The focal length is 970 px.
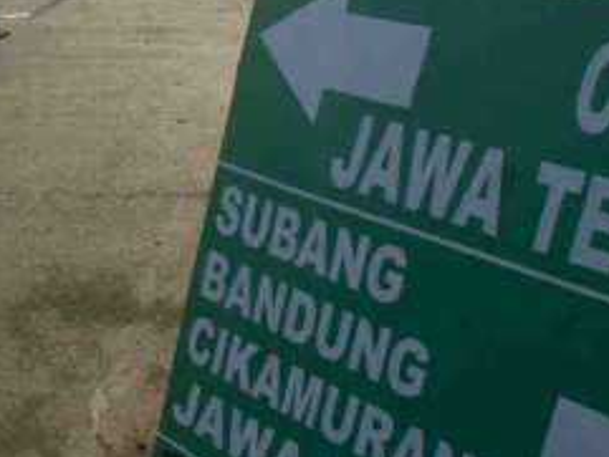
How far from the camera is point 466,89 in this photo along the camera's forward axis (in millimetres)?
1892

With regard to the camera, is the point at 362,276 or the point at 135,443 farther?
the point at 135,443

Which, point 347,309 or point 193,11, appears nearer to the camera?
point 347,309

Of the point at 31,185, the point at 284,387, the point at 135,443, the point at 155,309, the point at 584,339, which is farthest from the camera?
the point at 31,185

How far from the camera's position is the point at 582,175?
1769 millimetres

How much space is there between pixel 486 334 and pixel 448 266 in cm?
14

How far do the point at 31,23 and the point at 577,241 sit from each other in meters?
9.06

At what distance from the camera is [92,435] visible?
3798mm

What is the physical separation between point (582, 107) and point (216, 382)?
1031 mm

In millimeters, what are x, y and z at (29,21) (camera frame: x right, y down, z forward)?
(-2943, -2213, 10017)

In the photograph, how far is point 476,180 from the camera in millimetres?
1884

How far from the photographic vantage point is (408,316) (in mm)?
1991

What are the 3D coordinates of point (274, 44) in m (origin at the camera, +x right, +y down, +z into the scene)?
(-0.07, -0.42, 2.18)

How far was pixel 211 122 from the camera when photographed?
7161mm

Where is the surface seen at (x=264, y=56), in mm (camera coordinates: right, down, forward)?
(-94, -392, 2194)

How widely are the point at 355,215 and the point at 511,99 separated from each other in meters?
0.41

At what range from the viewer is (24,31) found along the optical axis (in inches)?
379

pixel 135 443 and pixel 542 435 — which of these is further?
pixel 135 443

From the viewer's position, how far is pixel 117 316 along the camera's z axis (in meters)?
4.63

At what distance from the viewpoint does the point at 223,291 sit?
2258 mm

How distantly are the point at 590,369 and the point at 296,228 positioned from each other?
0.67 metres

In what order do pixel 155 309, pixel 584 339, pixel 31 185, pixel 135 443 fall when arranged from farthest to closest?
pixel 31 185 > pixel 155 309 > pixel 135 443 > pixel 584 339

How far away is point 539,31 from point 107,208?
4287 millimetres
